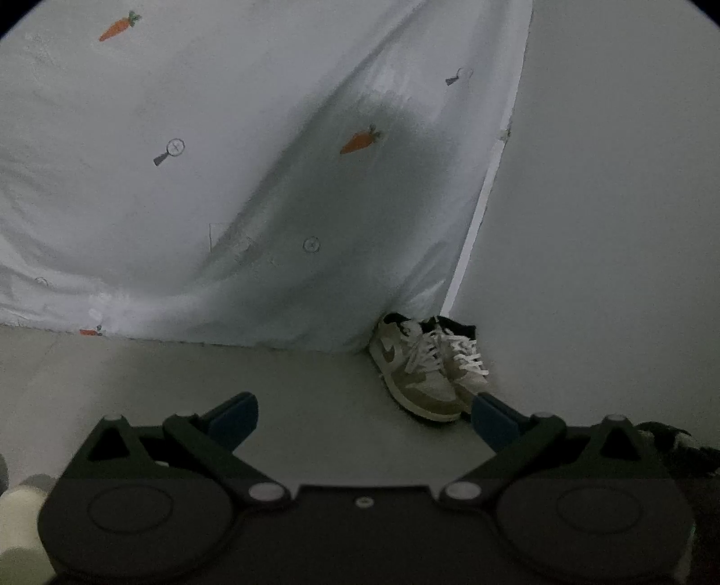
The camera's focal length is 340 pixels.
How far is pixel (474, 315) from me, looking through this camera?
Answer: 62.8 centimetres
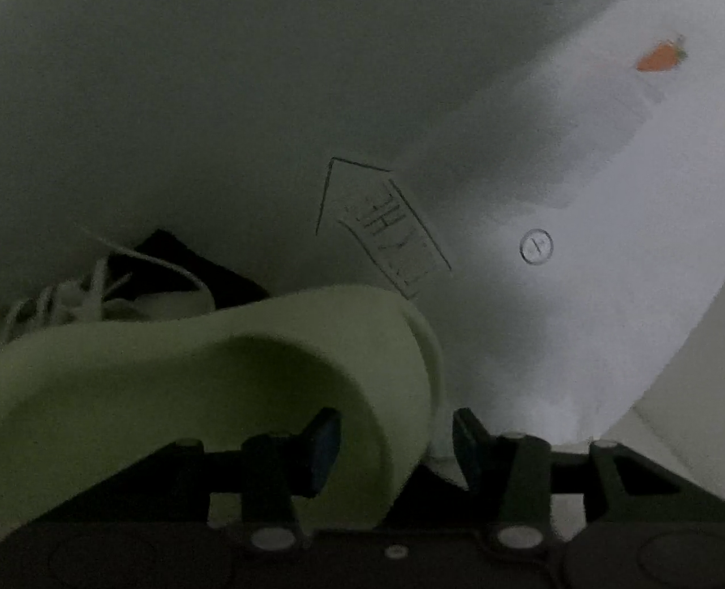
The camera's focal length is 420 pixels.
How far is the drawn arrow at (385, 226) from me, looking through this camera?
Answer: 22.4 centimetres
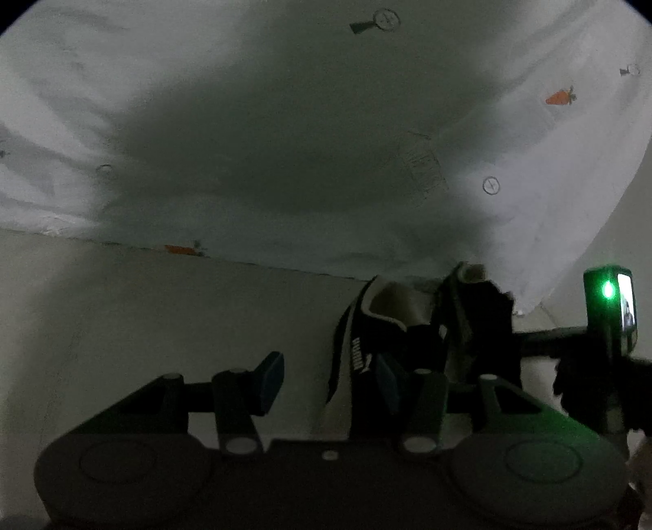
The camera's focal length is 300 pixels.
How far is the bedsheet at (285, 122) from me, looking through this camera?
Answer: 28.8 centimetres
